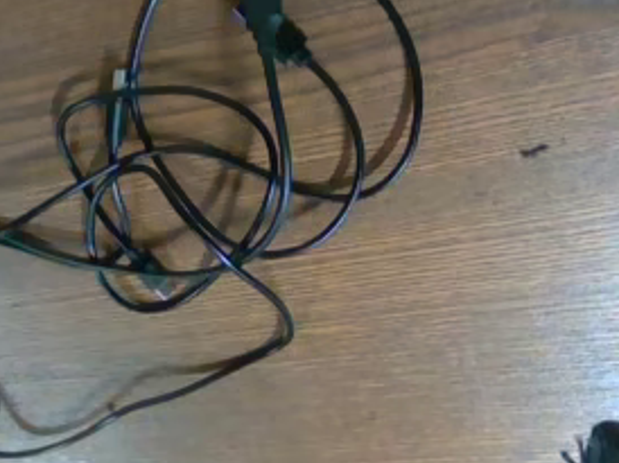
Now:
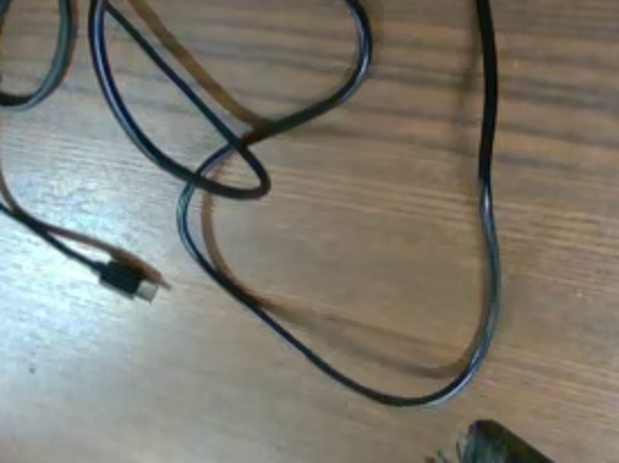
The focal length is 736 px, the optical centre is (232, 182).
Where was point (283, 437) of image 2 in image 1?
[19, 417]
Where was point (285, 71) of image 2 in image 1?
out of view
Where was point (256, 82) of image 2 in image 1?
out of view
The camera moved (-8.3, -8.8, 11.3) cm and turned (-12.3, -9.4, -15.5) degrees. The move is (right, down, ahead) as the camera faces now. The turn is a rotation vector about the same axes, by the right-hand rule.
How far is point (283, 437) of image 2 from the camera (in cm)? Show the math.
In image 1: (19, 417)
Lens distortion: small
Corrected for the turn = (19, 417) rotated by (12.3, 9.4, 15.5) degrees = (119, 204)
Parallax in y = 204 - 437 = -233 px
Pixels from centre = 204 - 182 = 22 px
Depth = (focal length * move down - pixels from centre * move ahead) / parallax = (736 * (-8.8) - 22 * 11.3) / (-233) = (-6476.8 - 248.6) / (-233) = -6725.4 / (-233) = 28.9 cm
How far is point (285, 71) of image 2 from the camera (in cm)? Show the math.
In image 1: out of view, so can't triangulate
Depth ≈ 23.3 cm
